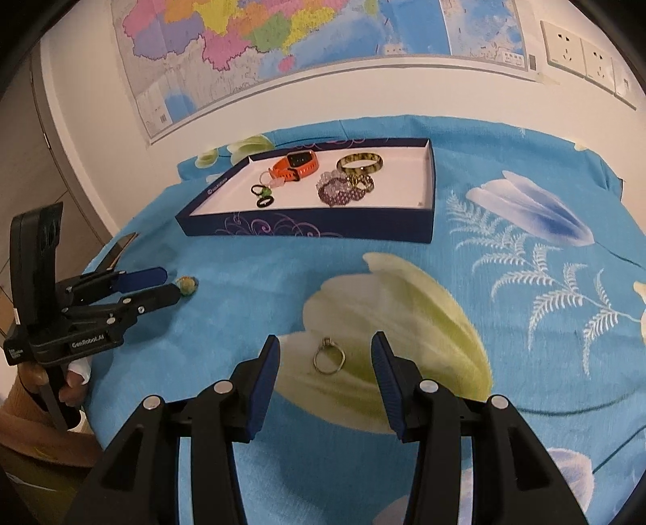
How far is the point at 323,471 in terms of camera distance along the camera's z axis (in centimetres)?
9.3

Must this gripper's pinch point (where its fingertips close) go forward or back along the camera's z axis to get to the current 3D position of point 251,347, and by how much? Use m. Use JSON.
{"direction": "forward", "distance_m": 0.026}

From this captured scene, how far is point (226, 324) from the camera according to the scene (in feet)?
0.567

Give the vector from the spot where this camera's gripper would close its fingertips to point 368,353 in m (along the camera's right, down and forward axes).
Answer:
(0.024, 0.005, 0.005)

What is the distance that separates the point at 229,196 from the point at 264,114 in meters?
0.217

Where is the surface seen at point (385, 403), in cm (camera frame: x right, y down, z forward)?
(2.4, 4.9, 8.8)

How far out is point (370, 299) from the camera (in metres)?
0.159

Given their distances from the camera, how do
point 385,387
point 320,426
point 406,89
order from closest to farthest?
point 385,387 < point 320,426 < point 406,89

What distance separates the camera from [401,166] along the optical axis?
0.281 meters

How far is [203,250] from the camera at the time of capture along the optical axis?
0.252m

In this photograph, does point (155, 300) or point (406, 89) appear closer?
point (155, 300)

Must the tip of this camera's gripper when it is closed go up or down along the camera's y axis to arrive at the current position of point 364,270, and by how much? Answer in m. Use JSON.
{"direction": "up", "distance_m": 0.043}

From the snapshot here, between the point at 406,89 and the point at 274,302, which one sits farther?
the point at 406,89

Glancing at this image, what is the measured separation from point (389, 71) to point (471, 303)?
37.8cm

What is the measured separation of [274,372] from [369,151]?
313 mm

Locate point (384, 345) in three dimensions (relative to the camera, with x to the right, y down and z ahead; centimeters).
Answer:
(2.6, 2.9, 10.3)

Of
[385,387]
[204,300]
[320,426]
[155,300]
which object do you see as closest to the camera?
[385,387]

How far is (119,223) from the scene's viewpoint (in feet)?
3.146

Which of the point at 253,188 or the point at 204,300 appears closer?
the point at 204,300

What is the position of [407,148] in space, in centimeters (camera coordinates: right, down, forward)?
(11.2, -17.6, 28.6)

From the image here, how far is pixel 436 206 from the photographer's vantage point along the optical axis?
21.3 cm

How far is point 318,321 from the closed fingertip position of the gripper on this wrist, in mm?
30

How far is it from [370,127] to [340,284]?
317mm

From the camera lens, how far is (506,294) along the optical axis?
13.2 cm

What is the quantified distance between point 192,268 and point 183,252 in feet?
0.153

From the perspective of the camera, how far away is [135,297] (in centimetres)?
15.0

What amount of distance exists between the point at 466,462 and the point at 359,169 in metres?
0.298
